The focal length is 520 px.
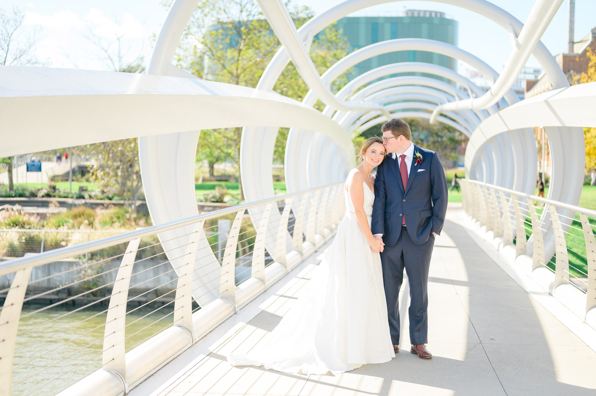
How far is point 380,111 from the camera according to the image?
2464 cm

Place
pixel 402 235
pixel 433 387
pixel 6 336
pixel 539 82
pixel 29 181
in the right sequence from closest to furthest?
pixel 6 336
pixel 433 387
pixel 402 235
pixel 29 181
pixel 539 82

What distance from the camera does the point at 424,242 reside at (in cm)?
393

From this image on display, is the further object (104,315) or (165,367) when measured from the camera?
(104,315)

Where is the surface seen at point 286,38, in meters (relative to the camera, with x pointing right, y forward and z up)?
(-0.17, 7.76, 2.37)

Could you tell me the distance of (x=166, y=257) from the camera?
17.5 meters

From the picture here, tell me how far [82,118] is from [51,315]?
11542mm

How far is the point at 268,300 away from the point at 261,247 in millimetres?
772

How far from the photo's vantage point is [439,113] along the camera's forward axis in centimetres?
2655

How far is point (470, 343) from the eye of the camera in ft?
13.9

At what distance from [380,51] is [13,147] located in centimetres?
1279

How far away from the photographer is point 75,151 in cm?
2509

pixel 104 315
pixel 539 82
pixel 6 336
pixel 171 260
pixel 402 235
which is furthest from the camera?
pixel 539 82

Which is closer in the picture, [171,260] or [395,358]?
[395,358]

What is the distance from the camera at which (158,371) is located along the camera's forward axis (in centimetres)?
358

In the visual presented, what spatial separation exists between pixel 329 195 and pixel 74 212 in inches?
556

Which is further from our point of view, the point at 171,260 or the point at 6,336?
the point at 171,260

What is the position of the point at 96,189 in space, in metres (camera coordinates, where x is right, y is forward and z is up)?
(-11.23, 29.06, 0.46)

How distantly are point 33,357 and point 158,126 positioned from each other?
114 inches

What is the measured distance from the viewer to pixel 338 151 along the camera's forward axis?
28.6 meters

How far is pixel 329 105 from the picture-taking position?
12836mm

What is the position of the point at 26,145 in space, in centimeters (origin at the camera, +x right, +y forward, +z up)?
(-190, 365, 37)

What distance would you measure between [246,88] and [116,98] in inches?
128
